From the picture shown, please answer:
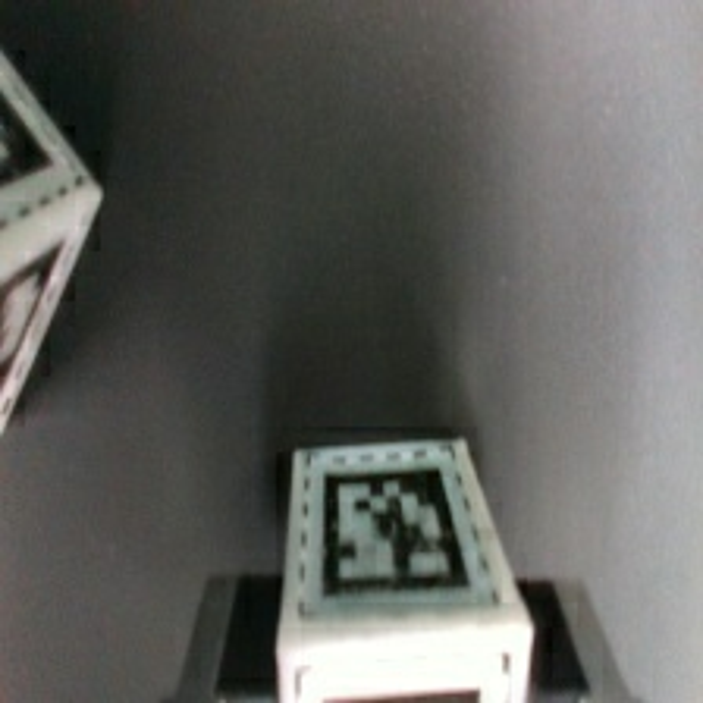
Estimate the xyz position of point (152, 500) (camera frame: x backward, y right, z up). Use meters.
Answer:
(-0.088, -0.036, -0.015)

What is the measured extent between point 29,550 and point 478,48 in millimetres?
91

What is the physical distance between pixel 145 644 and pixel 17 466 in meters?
0.029

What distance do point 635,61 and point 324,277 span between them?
54mm

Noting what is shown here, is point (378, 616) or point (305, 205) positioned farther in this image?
point (305, 205)

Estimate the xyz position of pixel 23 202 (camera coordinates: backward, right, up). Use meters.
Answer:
(-0.065, -0.043, 0.011)

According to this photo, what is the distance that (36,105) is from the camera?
2.98 inches

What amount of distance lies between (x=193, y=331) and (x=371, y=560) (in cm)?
3.9

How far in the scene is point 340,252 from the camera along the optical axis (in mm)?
83

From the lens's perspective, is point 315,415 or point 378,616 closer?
point 378,616

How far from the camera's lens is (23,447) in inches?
3.37

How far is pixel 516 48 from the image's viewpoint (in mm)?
78

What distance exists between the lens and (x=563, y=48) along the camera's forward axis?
7.9 cm

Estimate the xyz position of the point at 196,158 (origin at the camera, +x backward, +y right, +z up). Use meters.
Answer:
(-0.079, -0.025, 0.017)

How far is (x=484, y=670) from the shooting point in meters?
0.060

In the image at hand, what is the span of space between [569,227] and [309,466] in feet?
0.163

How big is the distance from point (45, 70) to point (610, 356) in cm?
9.6

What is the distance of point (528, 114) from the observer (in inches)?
3.16

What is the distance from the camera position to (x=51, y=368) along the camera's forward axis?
0.274 ft

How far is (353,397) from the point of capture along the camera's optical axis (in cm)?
8.7
